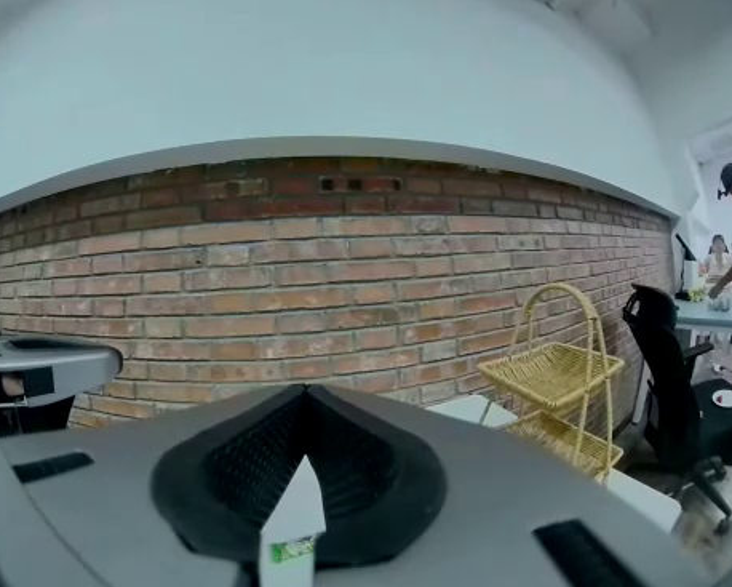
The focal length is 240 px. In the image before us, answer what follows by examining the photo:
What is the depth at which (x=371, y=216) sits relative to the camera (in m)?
0.626

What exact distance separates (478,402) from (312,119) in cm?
85.8

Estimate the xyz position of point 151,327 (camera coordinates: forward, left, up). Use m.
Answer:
(0.466, 0.536, -0.101)

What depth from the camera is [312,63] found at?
0.427 m

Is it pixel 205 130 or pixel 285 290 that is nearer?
pixel 205 130

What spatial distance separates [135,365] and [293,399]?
0.682m

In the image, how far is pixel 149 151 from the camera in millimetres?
330

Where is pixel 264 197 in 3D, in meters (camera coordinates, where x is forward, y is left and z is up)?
(0.542, 0.250, 0.242)

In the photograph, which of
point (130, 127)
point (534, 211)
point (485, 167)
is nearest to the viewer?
point (130, 127)

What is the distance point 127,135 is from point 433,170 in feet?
2.696

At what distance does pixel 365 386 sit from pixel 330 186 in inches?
20.99

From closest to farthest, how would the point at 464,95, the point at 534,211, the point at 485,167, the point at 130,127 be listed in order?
the point at 130,127, the point at 464,95, the point at 485,167, the point at 534,211

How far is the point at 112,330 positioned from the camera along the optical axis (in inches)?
16.89

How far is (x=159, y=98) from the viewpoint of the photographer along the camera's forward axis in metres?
0.322

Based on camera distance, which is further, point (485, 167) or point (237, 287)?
point (485, 167)

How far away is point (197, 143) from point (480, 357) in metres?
0.939

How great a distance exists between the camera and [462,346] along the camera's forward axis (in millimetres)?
720

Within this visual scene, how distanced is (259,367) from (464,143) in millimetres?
759

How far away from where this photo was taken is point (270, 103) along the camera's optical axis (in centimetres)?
40.5

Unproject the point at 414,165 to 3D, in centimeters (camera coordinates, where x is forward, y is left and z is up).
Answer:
(65.9, -15.4, 36.6)

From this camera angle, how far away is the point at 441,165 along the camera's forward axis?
686 mm

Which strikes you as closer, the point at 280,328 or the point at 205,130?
the point at 205,130

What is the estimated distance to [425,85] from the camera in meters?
0.514
